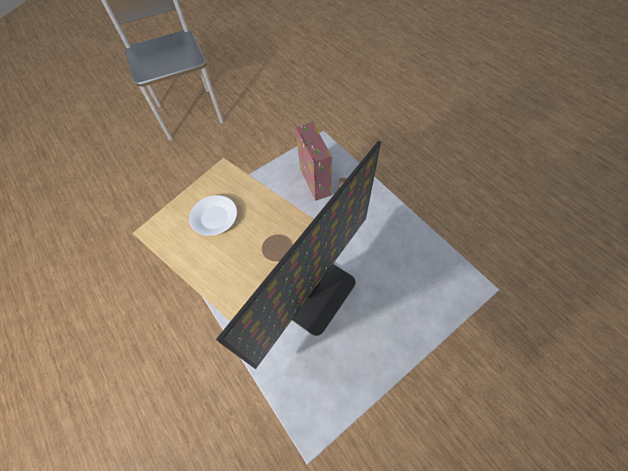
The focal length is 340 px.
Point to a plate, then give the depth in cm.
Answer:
(213, 215), 118.8 cm

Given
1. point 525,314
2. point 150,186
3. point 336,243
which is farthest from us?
point 150,186

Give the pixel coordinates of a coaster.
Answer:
[275, 247]

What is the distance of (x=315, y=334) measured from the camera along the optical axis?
97.1 cm

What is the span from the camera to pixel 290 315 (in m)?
0.895

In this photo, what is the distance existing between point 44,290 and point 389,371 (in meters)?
1.932

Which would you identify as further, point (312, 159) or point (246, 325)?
point (312, 159)

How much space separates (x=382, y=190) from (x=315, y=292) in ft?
1.509

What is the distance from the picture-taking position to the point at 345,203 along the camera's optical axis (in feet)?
2.607

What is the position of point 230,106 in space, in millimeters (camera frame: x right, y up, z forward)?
(-628, 970, 2526)

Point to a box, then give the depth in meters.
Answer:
[314,160], 1.030 meters

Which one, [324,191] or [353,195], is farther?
[324,191]

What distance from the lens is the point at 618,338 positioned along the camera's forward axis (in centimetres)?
163.2

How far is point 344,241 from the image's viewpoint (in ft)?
3.213

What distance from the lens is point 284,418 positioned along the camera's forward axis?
879 millimetres

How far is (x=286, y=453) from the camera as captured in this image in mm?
1449

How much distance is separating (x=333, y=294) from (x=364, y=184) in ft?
1.197

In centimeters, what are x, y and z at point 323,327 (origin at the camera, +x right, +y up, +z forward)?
(2.6, -26.9, 97.9)

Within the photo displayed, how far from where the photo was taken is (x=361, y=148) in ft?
7.475

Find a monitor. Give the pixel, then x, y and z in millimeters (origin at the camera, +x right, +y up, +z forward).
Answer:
[305, 274], at (-20, -94, 812)

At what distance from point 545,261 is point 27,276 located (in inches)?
113.58
